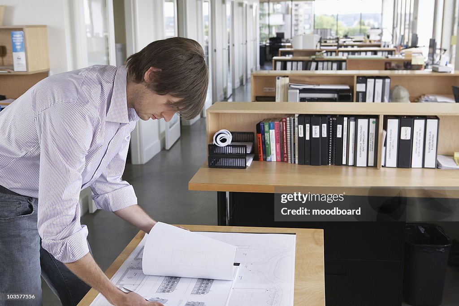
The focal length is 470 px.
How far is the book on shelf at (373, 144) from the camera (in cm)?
287.5
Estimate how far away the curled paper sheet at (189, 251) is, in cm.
143.4
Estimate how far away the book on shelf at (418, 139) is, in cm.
284.6
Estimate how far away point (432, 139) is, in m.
2.832
